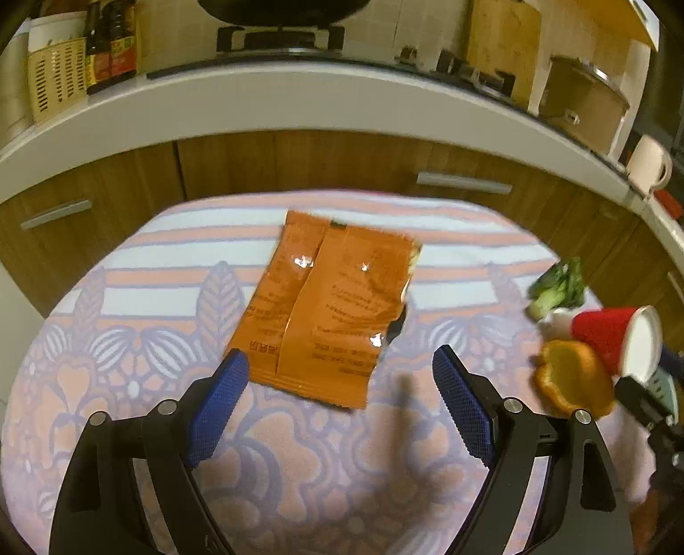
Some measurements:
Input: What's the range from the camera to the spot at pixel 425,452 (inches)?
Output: roughly 4.2 inches
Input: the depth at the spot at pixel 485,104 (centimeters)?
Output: roughly 20.2 centimeters
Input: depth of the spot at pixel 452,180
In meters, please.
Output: roughly 0.266 meters
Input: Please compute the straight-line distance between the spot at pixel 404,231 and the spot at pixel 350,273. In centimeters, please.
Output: roughly 7.7 centimeters
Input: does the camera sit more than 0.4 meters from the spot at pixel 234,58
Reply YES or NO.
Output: NO
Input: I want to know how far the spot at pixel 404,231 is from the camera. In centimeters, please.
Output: roughly 20.2 centimeters
